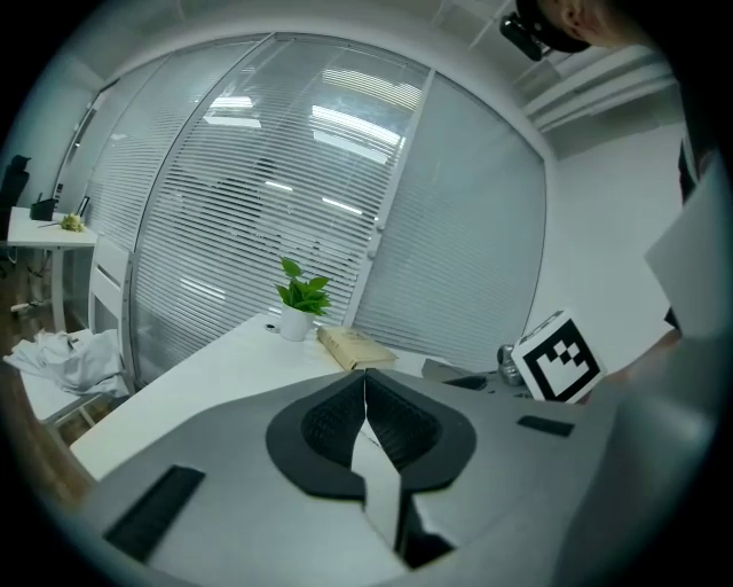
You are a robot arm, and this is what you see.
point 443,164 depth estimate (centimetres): 64.5
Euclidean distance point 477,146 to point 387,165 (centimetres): 59.5
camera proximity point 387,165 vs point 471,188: point 387,165
